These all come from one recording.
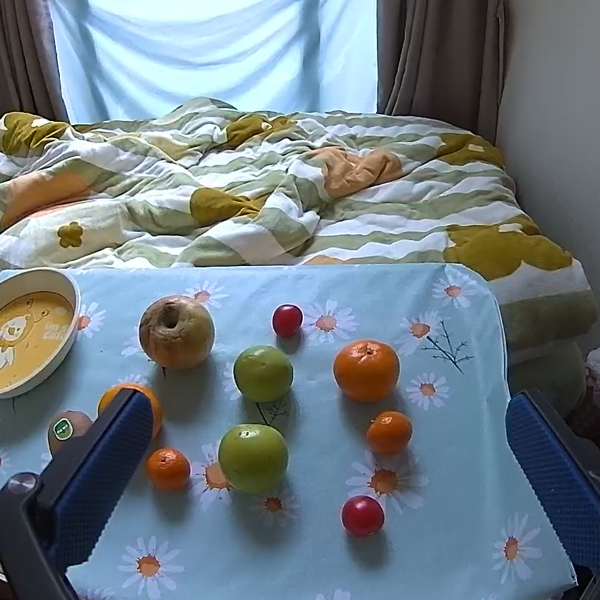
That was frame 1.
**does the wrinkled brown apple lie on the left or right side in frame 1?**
Left.

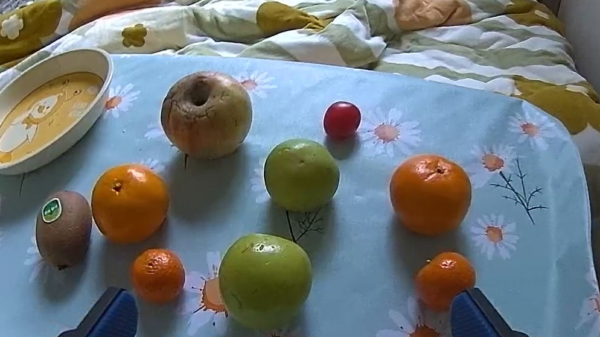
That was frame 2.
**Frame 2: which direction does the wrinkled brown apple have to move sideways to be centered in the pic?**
Right.

